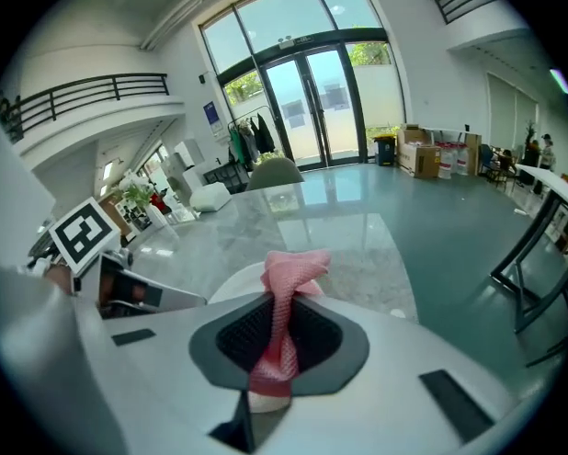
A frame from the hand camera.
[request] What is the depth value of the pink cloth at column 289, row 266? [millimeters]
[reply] It's about 108 mm away.
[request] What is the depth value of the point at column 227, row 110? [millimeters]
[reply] It's about 2362 mm away.
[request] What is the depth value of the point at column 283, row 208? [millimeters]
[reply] It's about 322 mm away.
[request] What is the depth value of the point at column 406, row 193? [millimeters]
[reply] It's about 1444 mm away.
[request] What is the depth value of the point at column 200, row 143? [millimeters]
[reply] It's about 2818 mm away.
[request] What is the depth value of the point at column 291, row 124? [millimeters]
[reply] It's about 2541 mm away.
